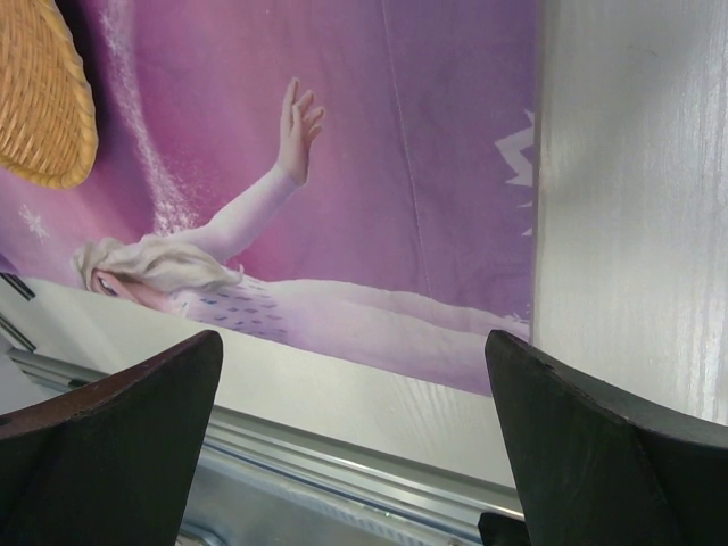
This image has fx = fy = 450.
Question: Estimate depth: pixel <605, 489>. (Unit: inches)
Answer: 3.1

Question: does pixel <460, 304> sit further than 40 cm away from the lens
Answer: no

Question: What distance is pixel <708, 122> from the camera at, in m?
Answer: 0.129

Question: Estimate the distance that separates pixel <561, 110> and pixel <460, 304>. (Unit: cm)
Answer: 9.7

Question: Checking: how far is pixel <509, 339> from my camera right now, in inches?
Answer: 5.2

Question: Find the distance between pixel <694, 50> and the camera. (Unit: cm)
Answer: 12.0

